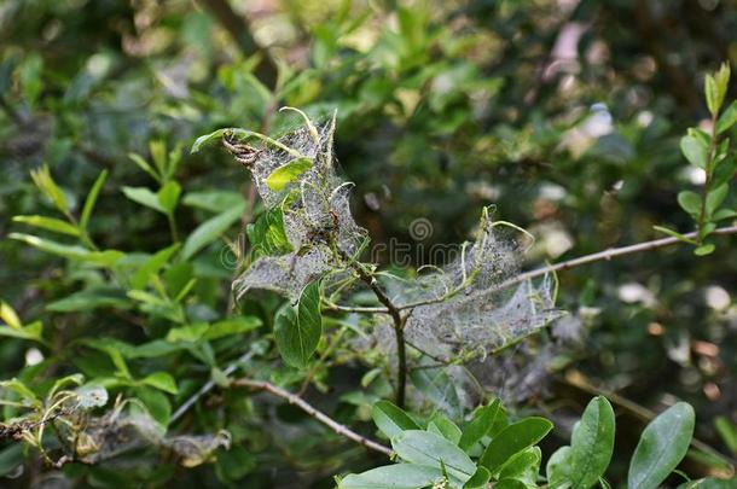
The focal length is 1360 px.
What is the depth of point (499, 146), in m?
1.141
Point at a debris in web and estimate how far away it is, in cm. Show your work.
Pixel: (303, 216)
Edges: (291, 298), (323, 124)
Size in pixels = sqrt((323 - 291)^2 + (298 - 124)^2) = 177 px
Physical size ≈ 8.7 cm
Depth = focal length * physical size / size in pixels = 1360 * 8.7 / 177 = 66.8 cm
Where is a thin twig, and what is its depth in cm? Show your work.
Pixel: (313, 413)
Edges: (237, 379), (390, 454)
Size in pixels = sqrt((390 - 237)^2 + (454 - 379)^2) = 170 px
Physical size ≈ 9.6 cm
Depth = focal length * physical size / size in pixels = 1360 * 9.6 / 170 = 76.8 cm
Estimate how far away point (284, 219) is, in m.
0.676
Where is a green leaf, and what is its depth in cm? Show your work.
Pixel: (70, 250)
Edges: (9, 236), (120, 258)
Size in pixels = sqrt((120 - 9)^2 + (258 - 236)^2) = 113 px
Physical size ≈ 7.1 cm
Depth = focal length * physical size / size in pixels = 1360 * 7.1 / 113 = 85.5 cm
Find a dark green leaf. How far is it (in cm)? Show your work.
Pixel: (300, 327)
Edges: (290, 364), (313, 281)
Size in pixels = sqrt((313 - 290)^2 + (364 - 281)^2) = 86 px
Physical size ≈ 4.4 cm
Depth = focal length * physical size / size in pixels = 1360 * 4.4 / 86 = 69.6 cm
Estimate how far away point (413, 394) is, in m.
0.832
